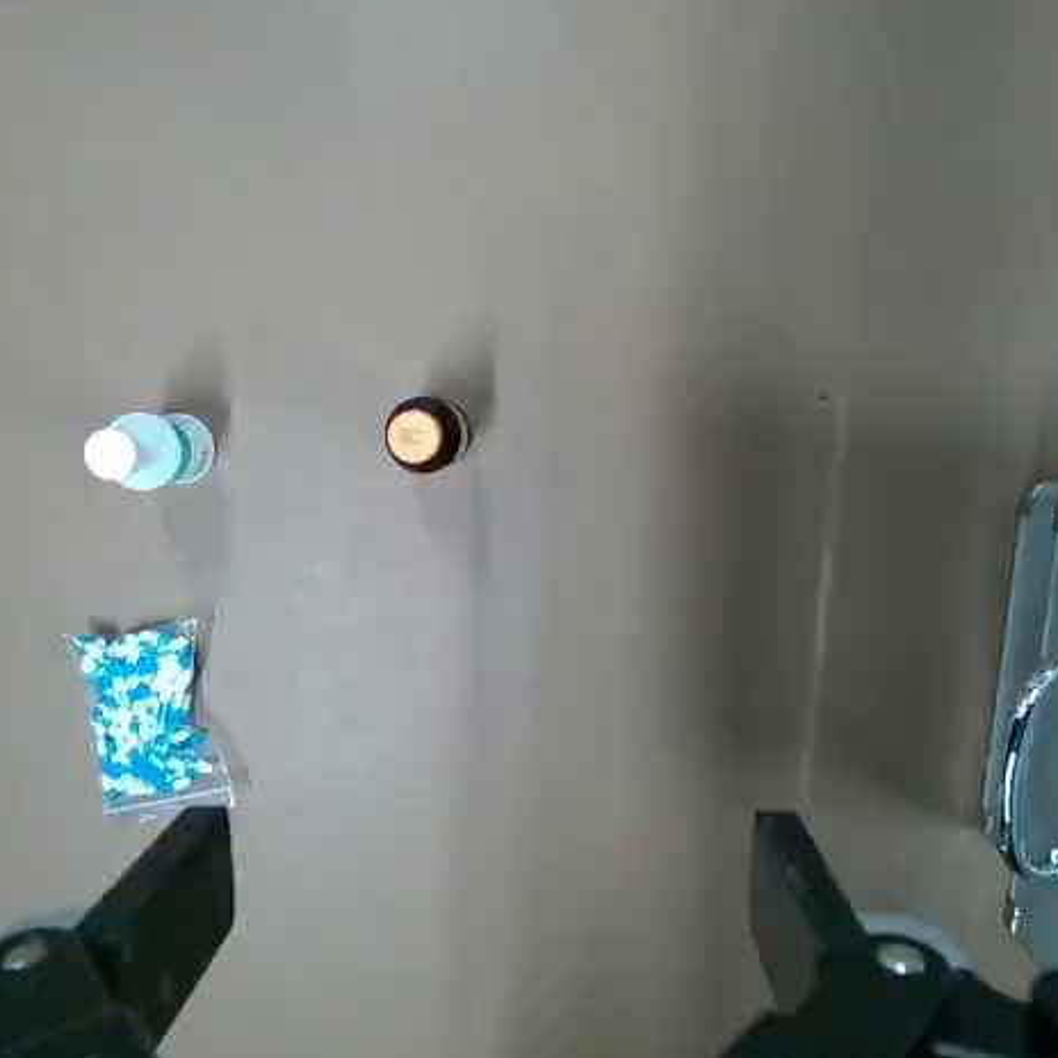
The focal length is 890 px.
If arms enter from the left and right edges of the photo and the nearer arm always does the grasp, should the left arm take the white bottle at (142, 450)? yes
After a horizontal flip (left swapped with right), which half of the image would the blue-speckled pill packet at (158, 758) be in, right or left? right
